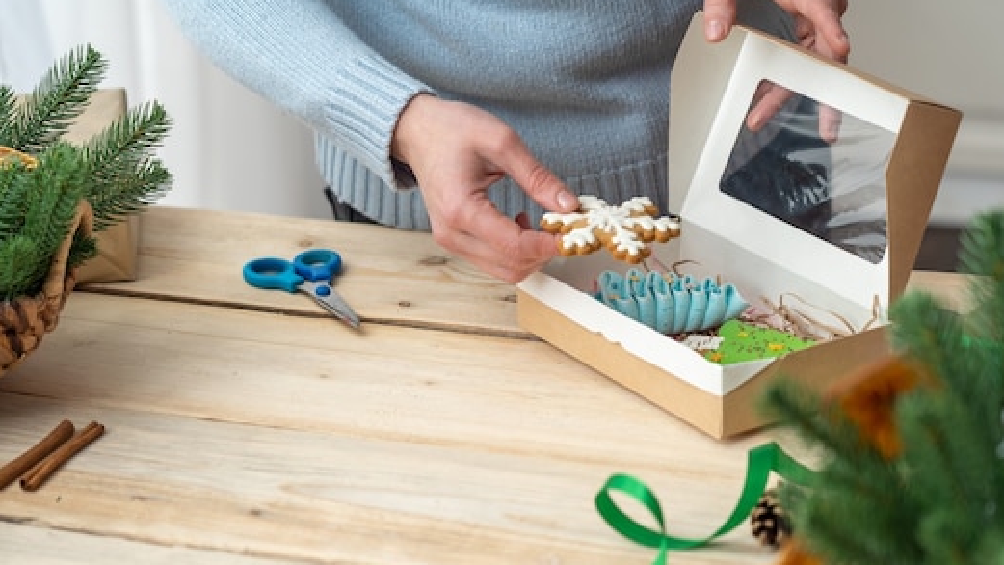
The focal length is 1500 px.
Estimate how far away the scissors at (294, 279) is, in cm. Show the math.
Edges: (242, 270), (360, 318)
Actual size across the view ≈ 11.4 cm
Size in pixels = sqrt((360 - 242)^2 + (318 - 270)^2) = 127 px
Depth = focal length * actual size / size in pixels = 1500 * 11.4 / 127 = 134.6 cm
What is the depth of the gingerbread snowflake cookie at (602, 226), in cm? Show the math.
Edges: (541, 227), (681, 229)
Actual size across the view ≈ 11.2 cm
Size in pixels = sqrt((681 - 541)^2 + (229 - 227)^2) = 140 px
Depth = focal length * actual size / size in pixels = 1500 * 11.2 / 140 = 120.0 cm
